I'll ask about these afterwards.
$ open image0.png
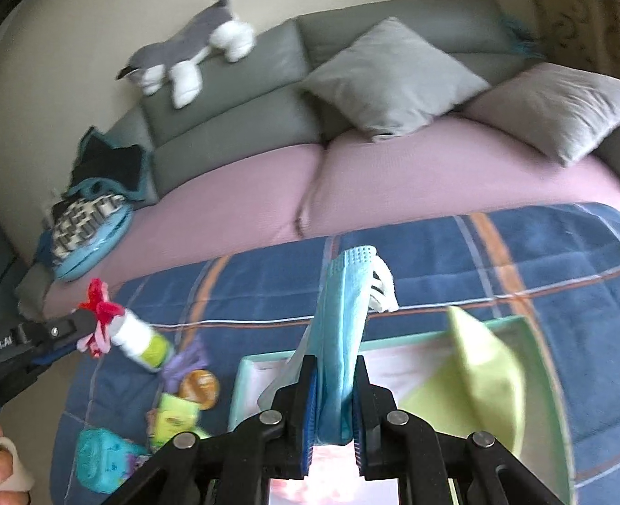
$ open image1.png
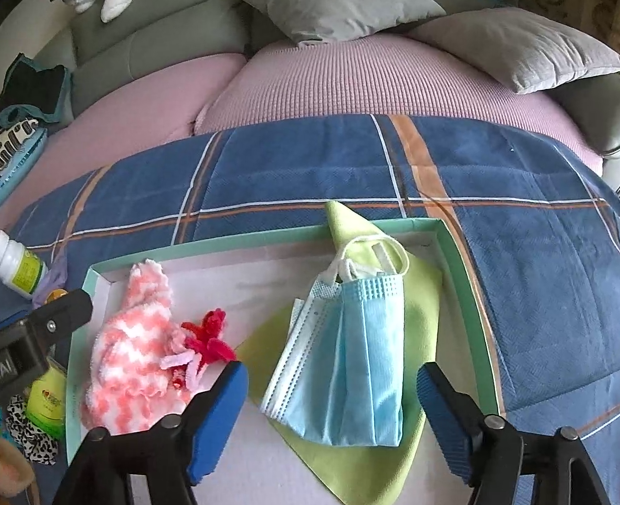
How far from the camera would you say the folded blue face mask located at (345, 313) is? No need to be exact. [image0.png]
11 centimeters.
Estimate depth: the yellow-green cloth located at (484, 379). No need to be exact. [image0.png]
18 centimeters.
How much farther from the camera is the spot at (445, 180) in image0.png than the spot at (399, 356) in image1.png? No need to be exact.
32 centimeters.
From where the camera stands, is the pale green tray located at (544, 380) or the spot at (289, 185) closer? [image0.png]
The pale green tray located at (544, 380).
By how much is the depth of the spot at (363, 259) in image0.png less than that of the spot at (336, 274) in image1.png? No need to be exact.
4 centimeters.
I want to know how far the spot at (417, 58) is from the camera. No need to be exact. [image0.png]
59 centimeters.
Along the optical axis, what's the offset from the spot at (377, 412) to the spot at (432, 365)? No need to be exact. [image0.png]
15 centimeters.
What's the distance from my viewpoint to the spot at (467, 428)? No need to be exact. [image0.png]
18 centimeters.
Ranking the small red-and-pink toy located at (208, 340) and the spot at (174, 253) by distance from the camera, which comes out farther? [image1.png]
The spot at (174, 253).
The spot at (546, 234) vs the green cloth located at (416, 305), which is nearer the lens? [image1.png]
The green cloth located at (416, 305).
